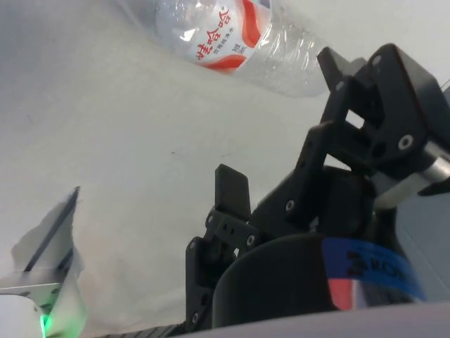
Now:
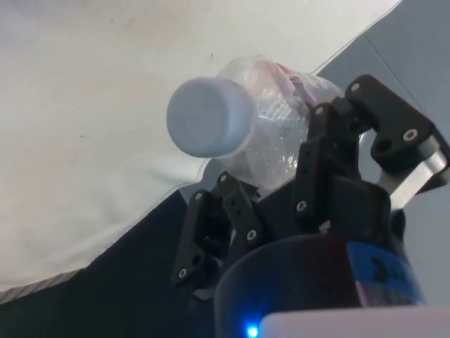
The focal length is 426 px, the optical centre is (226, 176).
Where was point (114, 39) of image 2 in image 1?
hidden
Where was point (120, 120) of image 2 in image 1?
[210, 137]
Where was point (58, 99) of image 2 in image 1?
[148, 104]
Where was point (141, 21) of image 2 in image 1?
hidden
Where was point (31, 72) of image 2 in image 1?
[121, 67]
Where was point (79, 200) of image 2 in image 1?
[172, 233]
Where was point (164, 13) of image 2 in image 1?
hidden
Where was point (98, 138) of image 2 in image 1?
[188, 157]
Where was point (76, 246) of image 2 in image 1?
[171, 294]
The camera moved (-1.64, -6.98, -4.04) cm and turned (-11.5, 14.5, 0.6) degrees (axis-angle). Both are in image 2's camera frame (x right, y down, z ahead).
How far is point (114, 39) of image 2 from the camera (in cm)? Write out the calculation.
Same point in image 1: hidden, so can't triangulate
Estimated depth ≈ 34.4 cm
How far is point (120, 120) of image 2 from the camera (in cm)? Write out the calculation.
Same point in image 1: (210, 137)
Lens distortion: small
With the camera's turn undone = (210, 137) rotated by (11.5, -14.5, -0.6) degrees = (94, 44)
Shift in y = 44 - 120 = -76 px
Pixels from centre = 44 - 176 = -132 px
Depth = (focal length · move down - pixels from centre · move ahead) / shift = (426 · (-6.98) - (-132) · (-4.04)) / (-76) = (-2973.48 - 533.28) / (-76) = -3506.76 / (-76) = 46.1 cm
